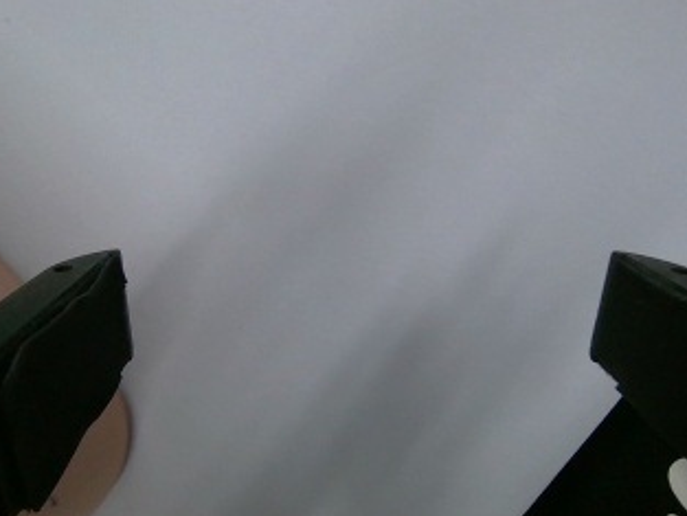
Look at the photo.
Between the point at (x=492, y=216) and the point at (x=626, y=119), how far is it (mm)? Return JSON.
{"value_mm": 56}
Between the point at (x=148, y=407) and the point at (x=159, y=470), how far is it (mm)? Return JSON.
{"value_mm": 21}
Between the point at (x=299, y=255) and the point at (x=385, y=200), how far is it (mm)? Return JSON.
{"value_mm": 35}
